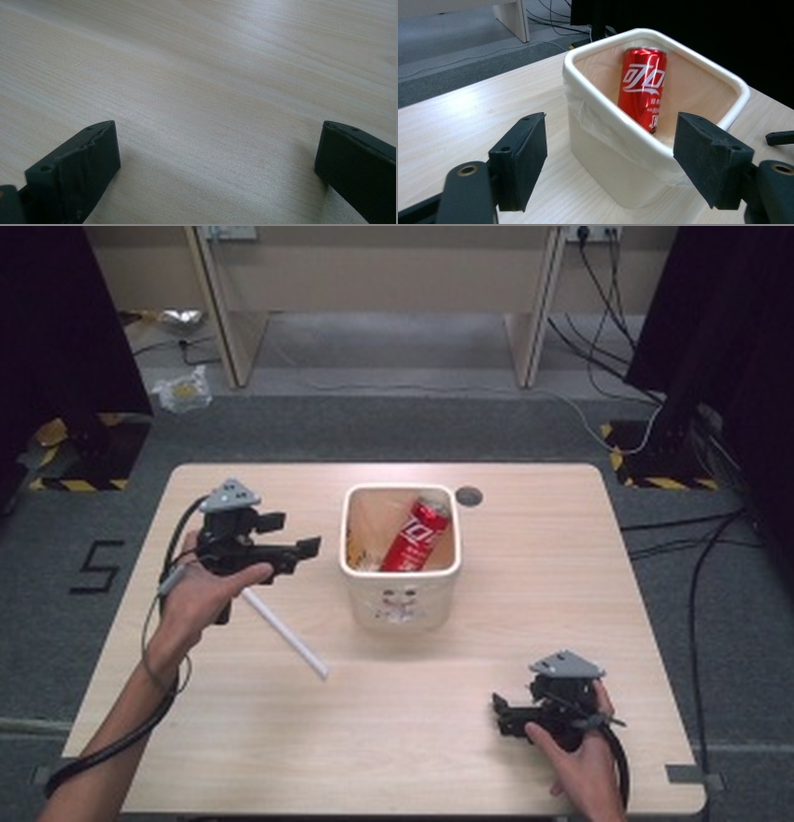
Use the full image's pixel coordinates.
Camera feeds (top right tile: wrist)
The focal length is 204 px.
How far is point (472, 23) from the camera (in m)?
1.745
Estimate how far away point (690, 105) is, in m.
0.279
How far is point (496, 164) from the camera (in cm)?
6.5
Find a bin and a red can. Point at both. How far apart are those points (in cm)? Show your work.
Bin: at (604, 163), depth ≈ 23.4 cm
Red can: at (642, 87), depth ≈ 24.7 cm
Difference across the image ≈ 10.1 cm
Depth difference = 24.7 − 23.4 = 1.3 cm
Distance = √(difference across the image² + depth difference²) = √(10.1² + 1.3²) = 10.2 cm
